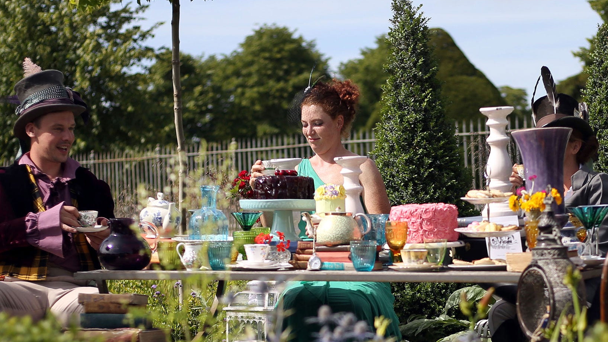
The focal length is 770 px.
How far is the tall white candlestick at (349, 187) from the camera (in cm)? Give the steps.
Endpoints: (352, 155), (352, 213)
Physical size: about 25.4 cm
Apparent size = 213 - 155 = 58 px
Depth = focal length * physical size / apparent size = 770 * 25.4 / 58 = 337.2 cm
